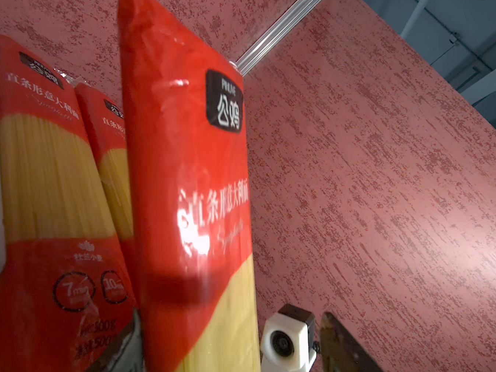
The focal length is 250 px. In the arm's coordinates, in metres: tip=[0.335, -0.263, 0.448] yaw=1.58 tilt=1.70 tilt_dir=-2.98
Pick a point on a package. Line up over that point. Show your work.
Package: at (182, 85)
Spot straight below the gripper: (233, 325)
Error right in the image ≈ -0.072 m
Error up in the image ≈ 0.004 m
Image right, in the arm's axes = (cos(yaw), sin(yaw)) = (cos(1.58), sin(1.58)) = (-0.009, 1.000)
Image up, in the arm's axes = (-sin(yaw), cos(yaw)) = (-1.000, -0.009)
Move = error right · image right + error up · image up = -0.072 · (-0.009, 1.000) + 0.004 · (-1.000, -0.009) = (-0.003, -0.072) m
New position = tip + move = (0.335, -0.263) + (-0.003, -0.072) = (0.332, -0.335) m
Distance to move = √((-0.003)² + (-0.072)²) = 0.072 m
Already lined up (within 0.02 m)? 0.072 ≥ 0.02, so no
